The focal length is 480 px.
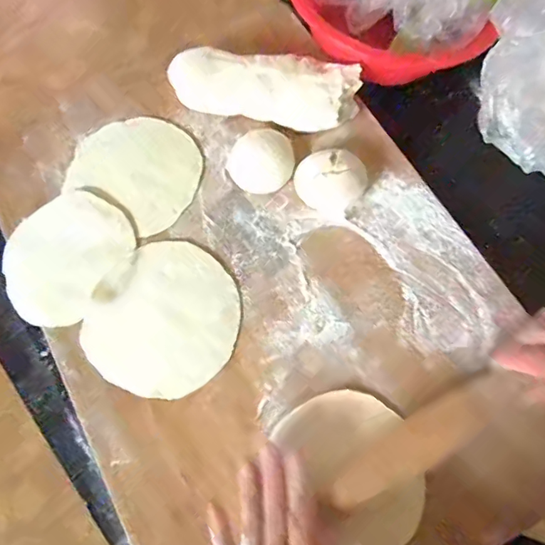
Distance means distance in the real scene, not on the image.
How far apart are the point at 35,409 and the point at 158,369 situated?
0.128m

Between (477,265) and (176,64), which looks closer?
(477,265)

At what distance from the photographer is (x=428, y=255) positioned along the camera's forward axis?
0.468 metres

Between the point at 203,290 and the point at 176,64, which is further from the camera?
the point at 176,64

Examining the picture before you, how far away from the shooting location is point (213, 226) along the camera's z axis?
0.485m

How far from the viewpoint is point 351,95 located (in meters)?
0.494

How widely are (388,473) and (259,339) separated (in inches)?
6.17

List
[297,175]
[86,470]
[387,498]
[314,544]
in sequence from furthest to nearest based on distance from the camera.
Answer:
[297,175] > [86,470] > [387,498] > [314,544]

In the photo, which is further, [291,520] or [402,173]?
[402,173]

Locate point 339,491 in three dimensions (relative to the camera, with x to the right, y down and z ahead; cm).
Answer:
(5.3, 17.1, 37.6)

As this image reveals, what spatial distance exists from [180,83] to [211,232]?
6.62 inches

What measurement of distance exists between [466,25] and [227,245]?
0.316 metres

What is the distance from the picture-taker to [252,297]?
45.9cm

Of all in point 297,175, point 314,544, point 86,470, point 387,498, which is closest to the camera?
point 314,544

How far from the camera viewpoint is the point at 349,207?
0.479 m

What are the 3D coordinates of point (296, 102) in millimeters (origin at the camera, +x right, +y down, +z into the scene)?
(25, -176, 498)

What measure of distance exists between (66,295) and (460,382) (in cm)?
37.0

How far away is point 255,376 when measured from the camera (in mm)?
433

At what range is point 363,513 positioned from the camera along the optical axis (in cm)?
36.9

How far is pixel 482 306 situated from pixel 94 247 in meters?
0.373

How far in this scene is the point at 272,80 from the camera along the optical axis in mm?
498

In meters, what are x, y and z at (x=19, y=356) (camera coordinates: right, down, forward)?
(-0.246, 0.081, 0.468)

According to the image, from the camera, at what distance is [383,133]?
1.667 feet
